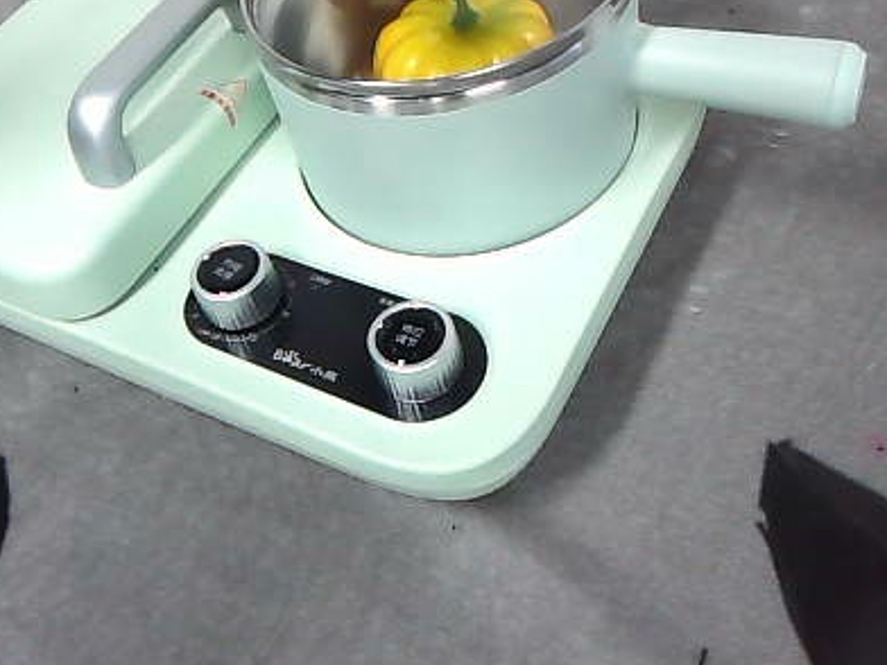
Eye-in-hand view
**Question:** Give the straight-line distance between the steamer at (478, 163) and the tool tip. Report lengths in millimeters.
**Answer:** 267 millimetres

**Question:** How far away from the viewer does the pumpkin at (455, 35) sit, in millimeters?
**Answer:** 434 millimetres

**Question:** The gripper needs to line up with the pumpkin at (455, 35); what side-to-side move does that take, in millimeters?
**Answer:** right: 31 millimetres

